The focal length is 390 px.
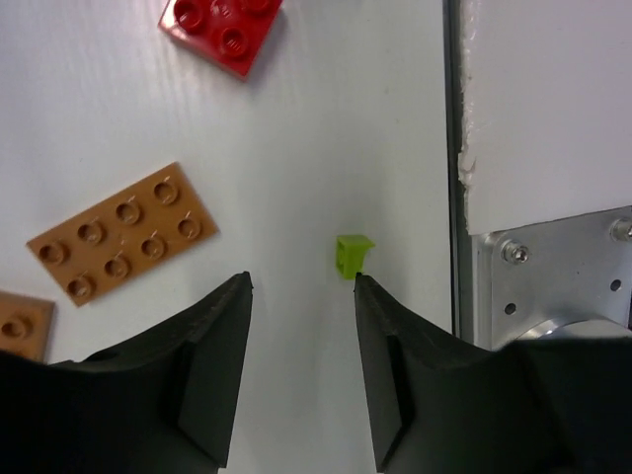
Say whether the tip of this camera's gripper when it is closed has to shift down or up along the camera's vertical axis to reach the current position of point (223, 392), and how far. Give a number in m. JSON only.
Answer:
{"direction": "down", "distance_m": 0.025}

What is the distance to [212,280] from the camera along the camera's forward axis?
0.170 m

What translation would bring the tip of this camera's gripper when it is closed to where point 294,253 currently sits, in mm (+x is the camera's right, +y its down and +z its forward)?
(-4, -11, 24)

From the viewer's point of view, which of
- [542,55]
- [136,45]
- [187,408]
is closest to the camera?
[187,408]

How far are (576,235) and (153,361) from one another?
0.584ft

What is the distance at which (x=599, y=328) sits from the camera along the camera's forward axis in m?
0.185

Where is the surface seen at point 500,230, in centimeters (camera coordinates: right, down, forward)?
(8.4, -0.3, 18.0)

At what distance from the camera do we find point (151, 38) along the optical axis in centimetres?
14.2

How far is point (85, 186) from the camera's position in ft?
0.497

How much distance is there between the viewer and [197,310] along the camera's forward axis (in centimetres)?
10.6

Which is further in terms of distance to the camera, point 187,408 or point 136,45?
point 136,45

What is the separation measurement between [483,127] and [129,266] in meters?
0.158

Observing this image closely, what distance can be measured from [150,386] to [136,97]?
12.2 cm

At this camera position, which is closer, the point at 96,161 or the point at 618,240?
the point at 96,161

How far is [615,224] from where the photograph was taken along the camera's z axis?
0.172 meters

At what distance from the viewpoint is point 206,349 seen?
93mm

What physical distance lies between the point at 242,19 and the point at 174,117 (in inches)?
1.80

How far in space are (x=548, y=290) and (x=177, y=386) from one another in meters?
0.167

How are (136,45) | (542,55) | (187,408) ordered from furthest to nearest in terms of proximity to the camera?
(542,55)
(136,45)
(187,408)

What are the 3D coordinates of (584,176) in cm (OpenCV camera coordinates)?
(12.5, -2.9, 18.1)

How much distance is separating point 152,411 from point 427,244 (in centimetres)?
14.6

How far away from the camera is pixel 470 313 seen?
7.67 inches

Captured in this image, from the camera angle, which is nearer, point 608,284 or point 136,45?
point 136,45

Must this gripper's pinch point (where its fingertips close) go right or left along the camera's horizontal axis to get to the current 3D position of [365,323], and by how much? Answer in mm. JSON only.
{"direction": "right", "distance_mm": 21}

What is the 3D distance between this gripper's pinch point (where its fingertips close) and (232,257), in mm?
38

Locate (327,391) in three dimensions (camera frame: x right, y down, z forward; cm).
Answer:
(0.4, 7.8, 19.5)

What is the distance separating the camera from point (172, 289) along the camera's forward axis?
6.62 inches
